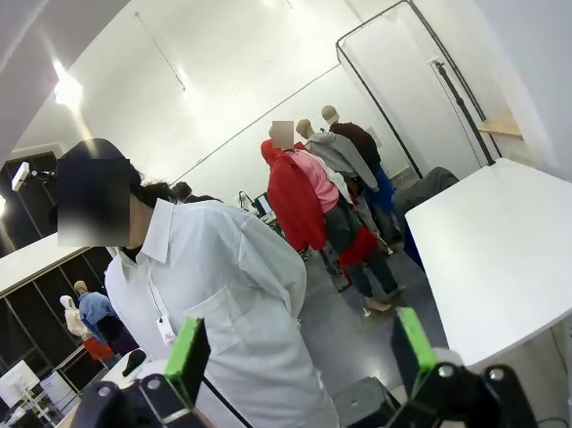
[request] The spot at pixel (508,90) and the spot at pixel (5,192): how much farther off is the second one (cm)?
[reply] 420 cm
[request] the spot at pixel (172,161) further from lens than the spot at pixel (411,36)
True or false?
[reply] true
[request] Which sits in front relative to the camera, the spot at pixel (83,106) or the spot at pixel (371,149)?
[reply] the spot at pixel (371,149)
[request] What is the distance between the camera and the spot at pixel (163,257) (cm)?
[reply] 72 cm
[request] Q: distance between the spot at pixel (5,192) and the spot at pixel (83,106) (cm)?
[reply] 248 cm
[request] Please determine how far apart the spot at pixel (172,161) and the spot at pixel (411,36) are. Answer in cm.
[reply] 385 cm
